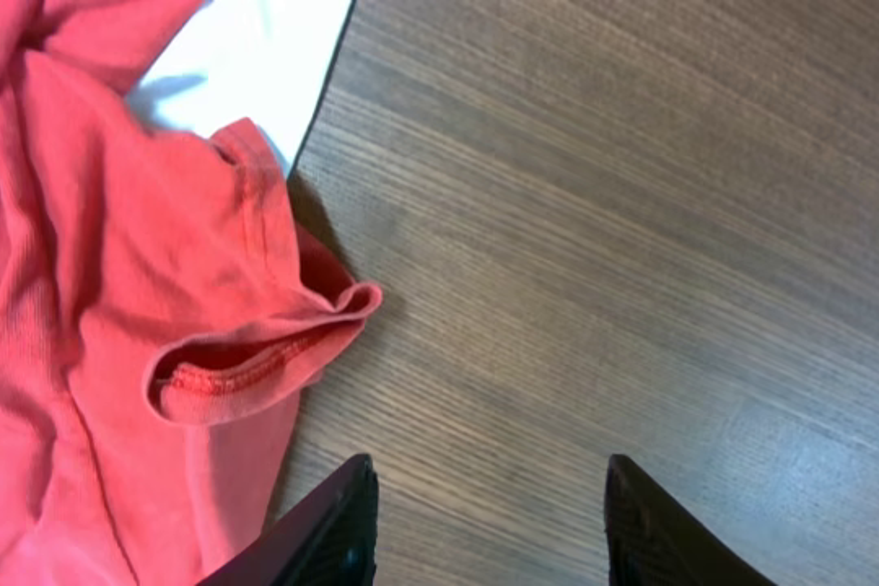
Quick one: is the red shirt at <171, 308> leftward of the tool tip? True or false?
true
Work out how far the red shirt at <171, 308> is from the camera's viewpoint. Report lengths in centimeters. Reply in plain English.
The camera is 18.1 centimeters from the red shirt at <171, 308>.
